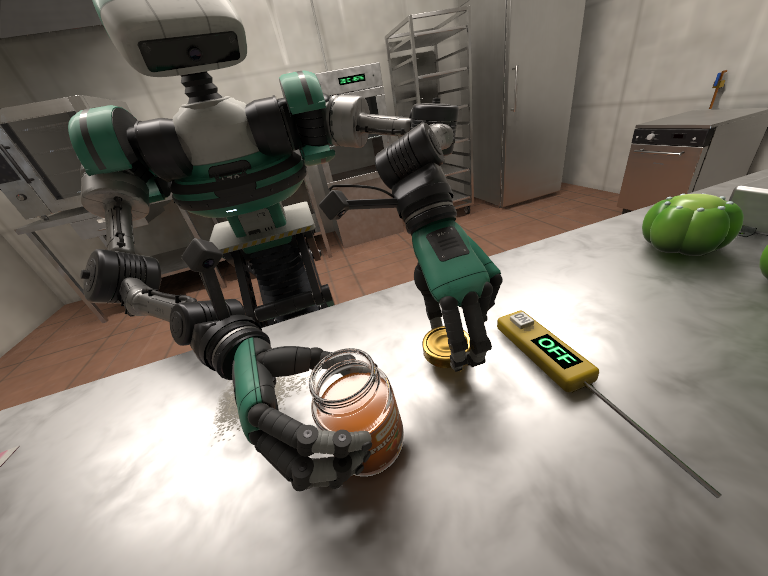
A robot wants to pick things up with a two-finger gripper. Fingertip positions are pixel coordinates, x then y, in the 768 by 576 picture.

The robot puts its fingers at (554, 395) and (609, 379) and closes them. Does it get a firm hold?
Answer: Yes

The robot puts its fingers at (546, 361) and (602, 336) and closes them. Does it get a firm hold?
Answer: No

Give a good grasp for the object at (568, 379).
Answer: [[555, 395], [603, 374]]

